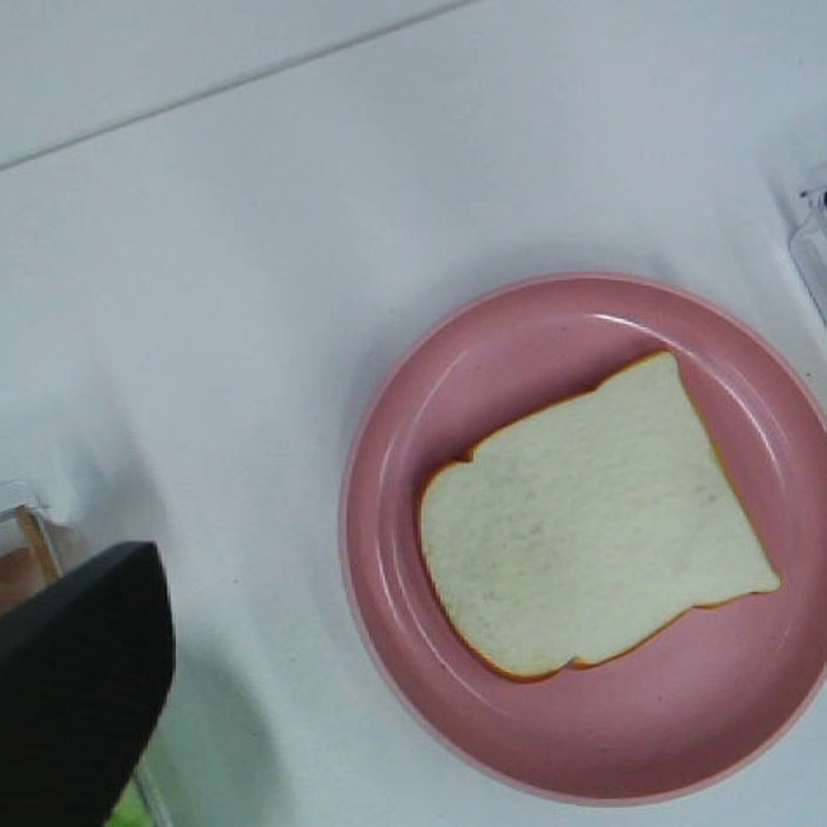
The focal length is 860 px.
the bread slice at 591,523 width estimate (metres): 0.126
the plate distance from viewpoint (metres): 0.354
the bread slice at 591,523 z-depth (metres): 0.346
